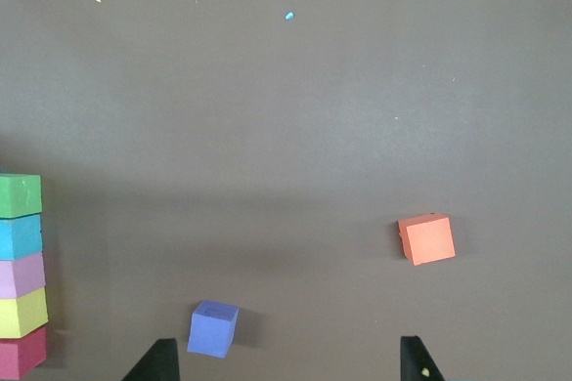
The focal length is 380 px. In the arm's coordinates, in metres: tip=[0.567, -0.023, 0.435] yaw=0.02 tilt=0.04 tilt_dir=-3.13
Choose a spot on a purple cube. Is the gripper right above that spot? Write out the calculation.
Purple cube: at (213, 319)
Spot straight below the gripper: (317, 210)
Gap right in the image ≈ -0.155 m
Gap up in the image ≈ -0.158 m
Image right, in the arm's axes = (cos(yaw), sin(yaw)) = (cos(0.02), sin(0.02)) = (1.000, 0.020)
Image up, in the arm's axes = (-sin(yaw), cos(yaw)) = (-0.020, 1.000)
Move = gap right * image right + gap up * image up = -0.155 * (1.000, 0.020) + (-0.158) * (-0.020, 1.000) = (-0.152, -0.161) m
Goal = tip + move = (0.567, -0.023) + (-0.152, -0.161) = (0.415, -0.184) m
Length of the move = sqrt((-0.152)^2 + (-0.161)^2) = 0.221 m
Lined up (within 0.02 m)? 0.221 >= 0.02, so no
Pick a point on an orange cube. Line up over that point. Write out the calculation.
Orange cube: at (426, 232)
Spot straight below the gripper: (317, 210)
Gap right in the image ≈ 0.157 m
Gap up in the image ≈ -0.025 m
Image right, in the arm's axes = (cos(yaw), sin(yaw)) = (cos(0.02), sin(0.02)) = (1.000, 0.020)
Image up, in the arm's axes = (-sin(yaw), cos(yaw)) = (-0.020, 1.000)
Move = gap right * image right + gap up * image up = 0.157 * (1.000, 0.020) + (-0.025) * (-0.020, 1.000) = (0.158, -0.022) m
Goal = tip + move = (0.567, -0.023) + (0.158, -0.022) = (0.725, -0.045) m
Length of the move = sqrt(0.158^2 + (-0.022)^2) = 0.160 m
Already lined up (within 0.02 m)? 0.160 >= 0.02, so no
